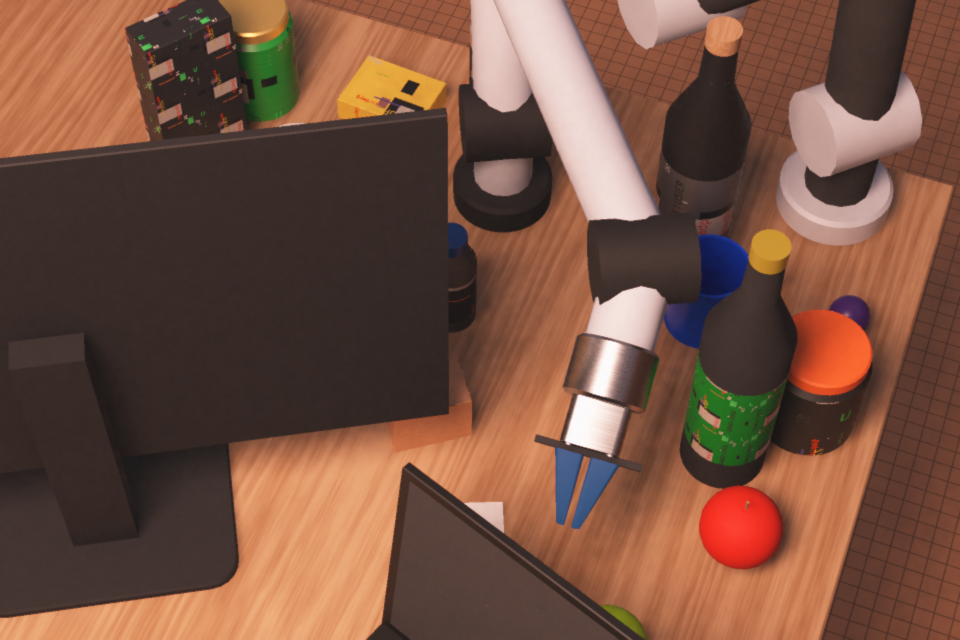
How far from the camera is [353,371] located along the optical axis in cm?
140.0

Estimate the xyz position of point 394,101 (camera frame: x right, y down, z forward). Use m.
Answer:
(-0.086, -0.221, 1.776)

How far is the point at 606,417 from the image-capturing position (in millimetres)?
1385

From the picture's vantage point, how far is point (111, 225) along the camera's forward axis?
3.963 ft

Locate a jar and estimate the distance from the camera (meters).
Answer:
[265,57], 1.715 meters

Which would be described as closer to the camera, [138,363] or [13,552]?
[138,363]

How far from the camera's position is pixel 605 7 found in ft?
9.29

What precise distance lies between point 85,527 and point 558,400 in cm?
43.4

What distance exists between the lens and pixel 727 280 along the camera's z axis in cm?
165.1

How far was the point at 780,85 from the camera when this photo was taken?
2738mm

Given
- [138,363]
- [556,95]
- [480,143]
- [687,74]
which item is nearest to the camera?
[138,363]

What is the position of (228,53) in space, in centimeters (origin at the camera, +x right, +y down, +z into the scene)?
(-23.6, -25.0, 165.1)

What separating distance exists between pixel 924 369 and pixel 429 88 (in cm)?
97.5

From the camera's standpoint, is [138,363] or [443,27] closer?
[138,363]

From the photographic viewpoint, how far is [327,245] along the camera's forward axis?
1.26 m

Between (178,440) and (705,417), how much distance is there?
0.44 m

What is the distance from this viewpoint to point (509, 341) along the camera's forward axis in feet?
5.38

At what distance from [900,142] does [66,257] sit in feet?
2.60
